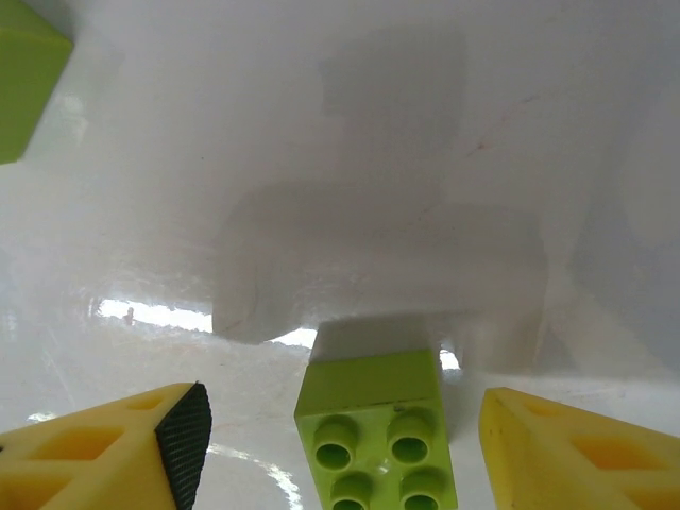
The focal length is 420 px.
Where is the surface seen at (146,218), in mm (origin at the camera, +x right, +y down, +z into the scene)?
(-45, -9, 97)

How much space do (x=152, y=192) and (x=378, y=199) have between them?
51 mm

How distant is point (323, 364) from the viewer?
10.4 centimetres

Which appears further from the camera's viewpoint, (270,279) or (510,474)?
(270,279)

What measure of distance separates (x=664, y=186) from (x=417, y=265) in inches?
2.02

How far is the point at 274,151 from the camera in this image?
88 millimetres

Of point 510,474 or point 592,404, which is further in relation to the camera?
point 592,404

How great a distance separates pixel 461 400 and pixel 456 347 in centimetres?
1.6

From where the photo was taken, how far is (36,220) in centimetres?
10.0

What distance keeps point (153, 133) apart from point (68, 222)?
32mm

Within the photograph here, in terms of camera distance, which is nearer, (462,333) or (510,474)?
(510,474)

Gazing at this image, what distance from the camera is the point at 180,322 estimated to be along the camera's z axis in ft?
0.348

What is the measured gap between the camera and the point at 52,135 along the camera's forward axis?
9.2cm

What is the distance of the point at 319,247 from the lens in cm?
9.5

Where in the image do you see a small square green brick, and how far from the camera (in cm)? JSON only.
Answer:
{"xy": [374, 430], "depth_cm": 8.8}

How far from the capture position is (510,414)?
7.9 centimetres

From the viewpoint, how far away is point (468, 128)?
0.271 feet

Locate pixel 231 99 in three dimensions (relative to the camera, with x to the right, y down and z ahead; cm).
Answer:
(-2.2, -3.2, 8.5)
